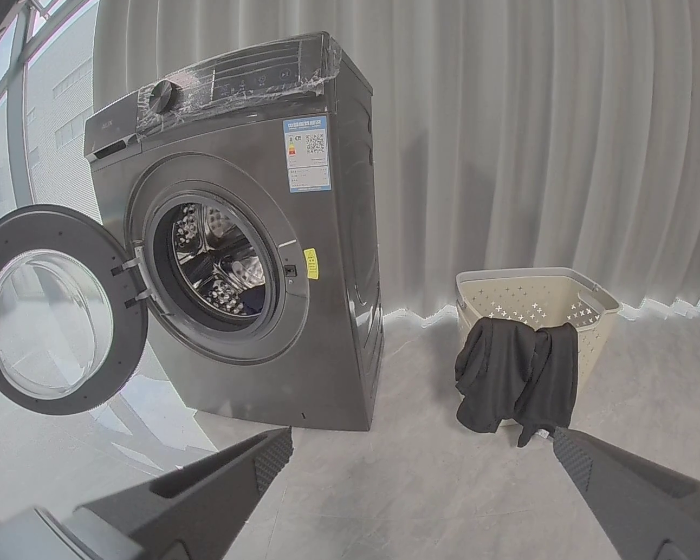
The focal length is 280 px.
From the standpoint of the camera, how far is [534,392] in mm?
482

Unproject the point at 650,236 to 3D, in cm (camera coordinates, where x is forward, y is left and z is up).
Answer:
(75.8, -125.4, 20.8)

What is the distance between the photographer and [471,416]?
1.677ft

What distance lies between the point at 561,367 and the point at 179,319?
0.862 meters

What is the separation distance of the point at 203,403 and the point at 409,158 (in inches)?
39.57

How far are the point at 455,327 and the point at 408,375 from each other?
322 mm

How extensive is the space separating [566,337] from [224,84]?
0.761m

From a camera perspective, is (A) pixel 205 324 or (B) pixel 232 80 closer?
(B) pixel 232 80

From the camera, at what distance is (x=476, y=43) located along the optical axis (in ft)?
2.256

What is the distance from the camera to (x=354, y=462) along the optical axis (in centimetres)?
61.3

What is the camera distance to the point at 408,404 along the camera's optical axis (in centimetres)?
75.0

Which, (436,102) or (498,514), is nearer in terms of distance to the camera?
(498,514)

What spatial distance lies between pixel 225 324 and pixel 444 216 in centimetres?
77.8

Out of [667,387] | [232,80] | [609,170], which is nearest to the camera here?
[232,80]

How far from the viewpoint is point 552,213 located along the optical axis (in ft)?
2.716

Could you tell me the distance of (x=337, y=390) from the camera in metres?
0.612

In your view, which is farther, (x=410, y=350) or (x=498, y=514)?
(x=410, y=350)

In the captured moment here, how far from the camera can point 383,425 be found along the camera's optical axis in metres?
0.698

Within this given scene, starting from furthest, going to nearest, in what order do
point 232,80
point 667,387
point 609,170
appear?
point 609,170, point 667,387, point 232,80

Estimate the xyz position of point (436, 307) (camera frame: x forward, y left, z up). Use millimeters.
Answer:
(1123, -358, -116)

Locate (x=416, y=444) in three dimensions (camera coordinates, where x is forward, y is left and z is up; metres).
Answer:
(0.626, -0.153, -0.416)

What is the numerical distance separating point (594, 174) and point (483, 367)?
2.799 ft

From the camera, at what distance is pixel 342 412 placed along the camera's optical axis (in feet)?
2.119
